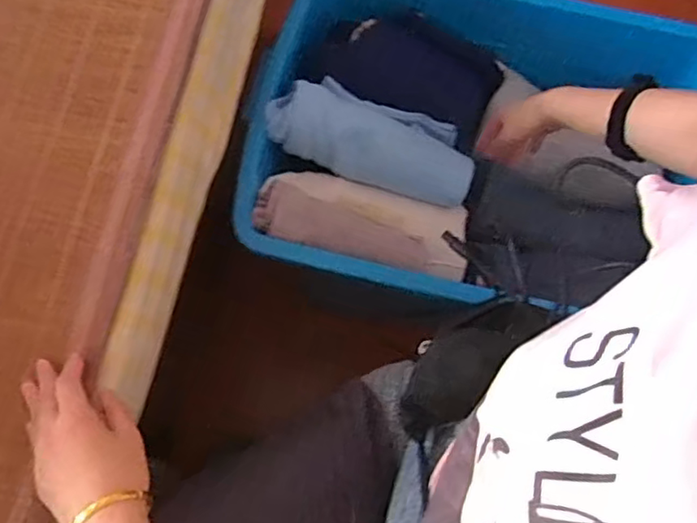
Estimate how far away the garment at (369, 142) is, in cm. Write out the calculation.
Opposite edges: (267, 102), (471, 181)
Real size ≈ 28.6 cm
Size in the image = √((471 - 267)² + (181 - 102)²) = 219 px
Focal length ≈ 610 px
Depth = focal length × real size / size in the image = 610 × 28.6 / 219 = 79.7 cm
